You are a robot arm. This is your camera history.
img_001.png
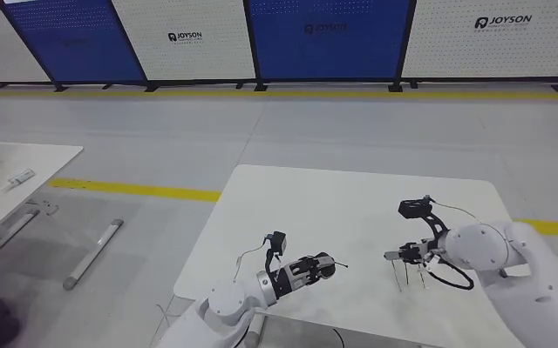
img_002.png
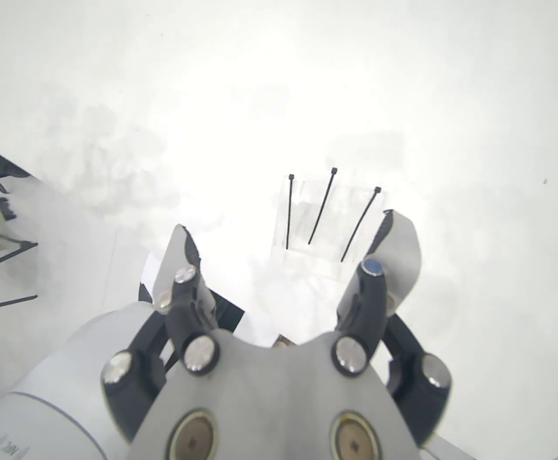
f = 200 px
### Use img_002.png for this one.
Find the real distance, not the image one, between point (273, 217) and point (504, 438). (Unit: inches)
14.1 inches

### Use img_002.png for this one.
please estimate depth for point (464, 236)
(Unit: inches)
7.4 inches

